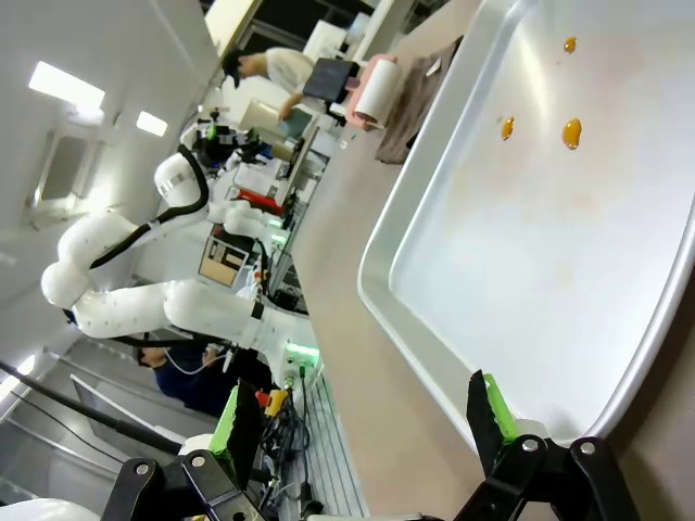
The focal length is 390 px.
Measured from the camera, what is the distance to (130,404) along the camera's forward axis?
133.70 inches

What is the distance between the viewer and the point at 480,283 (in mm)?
238

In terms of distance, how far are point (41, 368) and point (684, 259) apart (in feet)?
13.826

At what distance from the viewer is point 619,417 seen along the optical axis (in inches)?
4.20

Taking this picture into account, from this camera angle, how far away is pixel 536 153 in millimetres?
226

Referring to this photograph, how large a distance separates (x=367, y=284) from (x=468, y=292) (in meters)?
0.119

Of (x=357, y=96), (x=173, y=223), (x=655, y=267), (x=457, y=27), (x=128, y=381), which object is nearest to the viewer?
(x=655, y=267)

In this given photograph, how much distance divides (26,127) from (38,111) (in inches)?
5.40

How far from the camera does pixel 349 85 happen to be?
2.098ft

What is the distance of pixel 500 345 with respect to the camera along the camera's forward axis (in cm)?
20.0

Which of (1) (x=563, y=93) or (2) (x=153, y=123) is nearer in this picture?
(1) (x=563, y=93)

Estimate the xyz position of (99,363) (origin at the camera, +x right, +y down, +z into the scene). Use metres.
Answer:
(-2.663, 0.997, 3.612)

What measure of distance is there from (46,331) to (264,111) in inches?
172.06

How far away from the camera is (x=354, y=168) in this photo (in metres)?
0.731

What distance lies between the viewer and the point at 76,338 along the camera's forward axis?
3644mm

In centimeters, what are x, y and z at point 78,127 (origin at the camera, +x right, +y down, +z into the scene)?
(-208.1, -110.4, 244.2)

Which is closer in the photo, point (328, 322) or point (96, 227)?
point (328, 322)

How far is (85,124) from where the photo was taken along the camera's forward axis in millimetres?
2533

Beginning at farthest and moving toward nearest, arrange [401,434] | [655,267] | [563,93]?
[401,434] → [563,93] → [655,267]

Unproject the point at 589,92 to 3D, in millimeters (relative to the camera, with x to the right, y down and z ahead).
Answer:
(143, -105, 189)

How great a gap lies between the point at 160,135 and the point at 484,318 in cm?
514.7

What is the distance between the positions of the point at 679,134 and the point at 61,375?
4.280 m

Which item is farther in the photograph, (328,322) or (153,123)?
(153,123)
